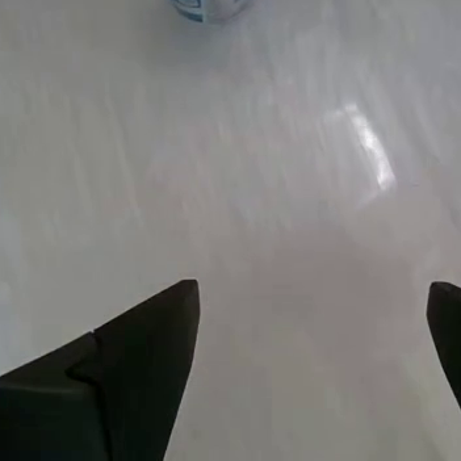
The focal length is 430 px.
The in-plane displacement between the gripper axis and the can amounts to six centimetres to the left and nine centimetres up.
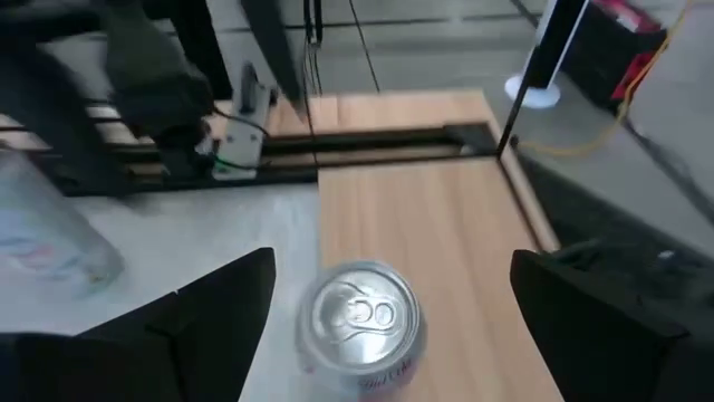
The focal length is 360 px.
The in-plane displacement between the gripper axis and the can at pixel 360,336 amounts to one centimetre to the left and six centimetres down.
